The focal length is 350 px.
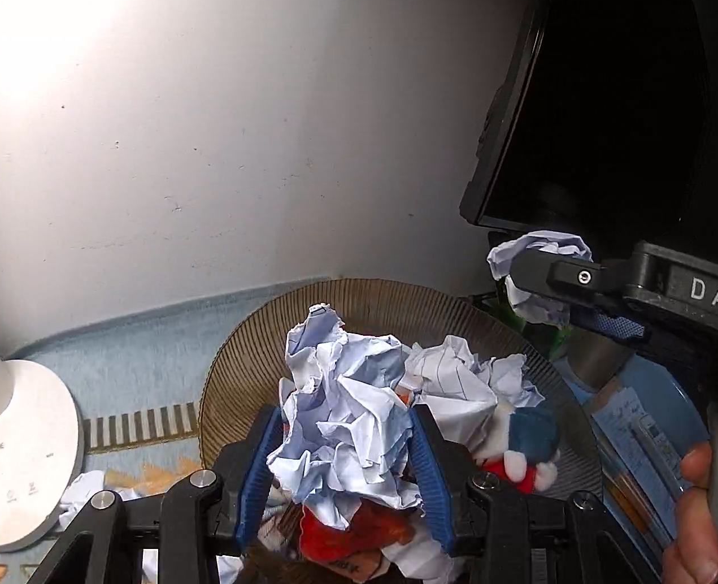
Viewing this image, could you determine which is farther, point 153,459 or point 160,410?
point 160,410

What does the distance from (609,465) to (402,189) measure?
35.1cm

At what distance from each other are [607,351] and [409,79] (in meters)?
0.382

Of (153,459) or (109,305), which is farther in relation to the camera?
(109,305)

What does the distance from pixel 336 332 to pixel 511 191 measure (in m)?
0.171

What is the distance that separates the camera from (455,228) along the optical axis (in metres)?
0.382

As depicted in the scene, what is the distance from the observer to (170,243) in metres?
0.236

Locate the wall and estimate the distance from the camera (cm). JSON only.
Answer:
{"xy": [209, 132], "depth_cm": 20.6}

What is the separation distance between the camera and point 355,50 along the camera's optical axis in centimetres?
21.6

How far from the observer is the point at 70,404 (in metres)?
0.171

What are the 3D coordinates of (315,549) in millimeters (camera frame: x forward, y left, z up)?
(129, 19, -120)

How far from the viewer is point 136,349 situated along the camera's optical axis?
0.813ft

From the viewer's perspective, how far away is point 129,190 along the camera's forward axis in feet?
0.645

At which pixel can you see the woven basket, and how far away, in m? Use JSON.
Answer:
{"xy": [254, 342], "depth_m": 0.218}

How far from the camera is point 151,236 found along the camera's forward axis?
224mm

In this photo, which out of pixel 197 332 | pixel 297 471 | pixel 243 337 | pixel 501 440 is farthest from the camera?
pixel 197 332

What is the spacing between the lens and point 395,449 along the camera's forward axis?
0.324 ft

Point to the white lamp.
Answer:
(0, 455)

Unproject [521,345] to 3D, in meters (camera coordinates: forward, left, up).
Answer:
(0.281, -0.144, -0.044)

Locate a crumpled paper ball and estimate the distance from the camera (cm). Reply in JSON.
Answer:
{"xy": [345, 427], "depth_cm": 10.0}

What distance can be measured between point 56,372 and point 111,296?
0.271 ft
